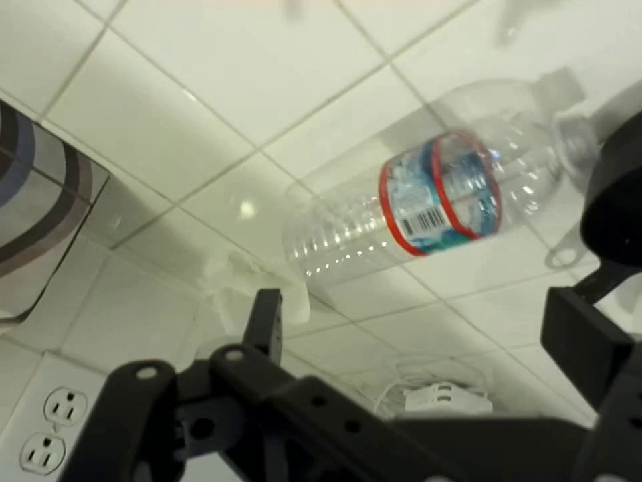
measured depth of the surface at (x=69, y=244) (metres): 0.355
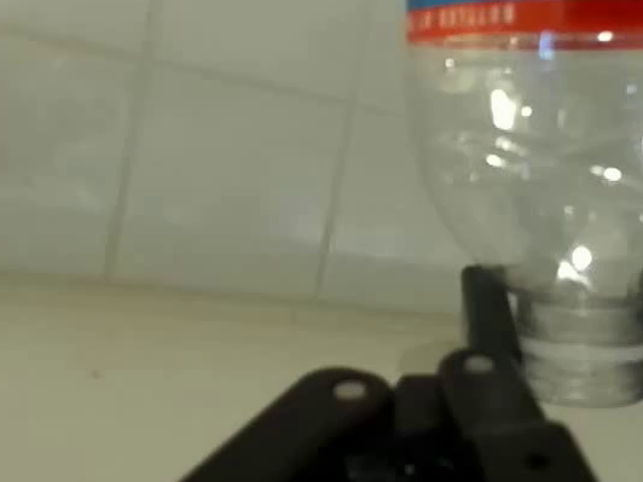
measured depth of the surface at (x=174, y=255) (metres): 0.463
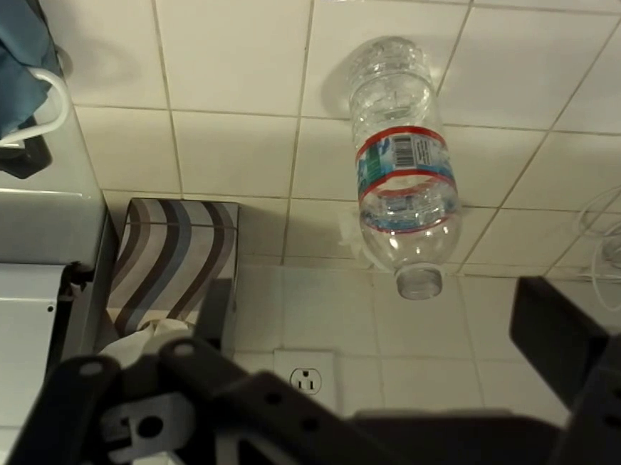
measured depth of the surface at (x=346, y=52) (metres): 0.399
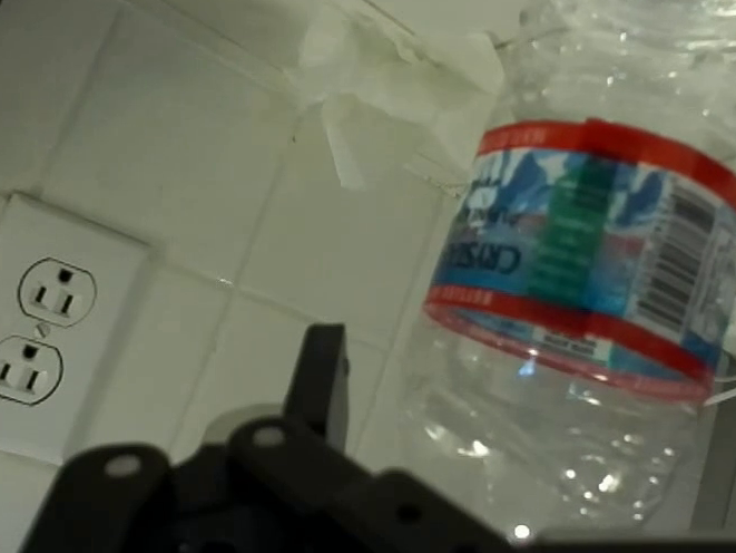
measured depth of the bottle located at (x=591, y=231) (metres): 0.150
